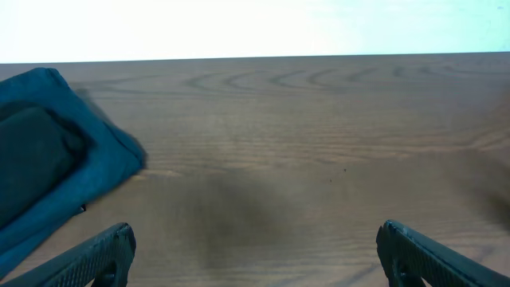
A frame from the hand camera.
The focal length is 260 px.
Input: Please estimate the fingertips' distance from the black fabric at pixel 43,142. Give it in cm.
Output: Looks like 34.2 cm.
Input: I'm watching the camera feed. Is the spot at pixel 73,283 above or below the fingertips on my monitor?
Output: In the photo, the spot at pixel 73,283 is below the fingertips.
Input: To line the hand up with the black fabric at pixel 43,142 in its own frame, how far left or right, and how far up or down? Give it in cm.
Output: Shift 26.1 cm to the left and 6.4 cm down.
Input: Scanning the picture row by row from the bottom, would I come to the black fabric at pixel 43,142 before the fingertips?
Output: No.
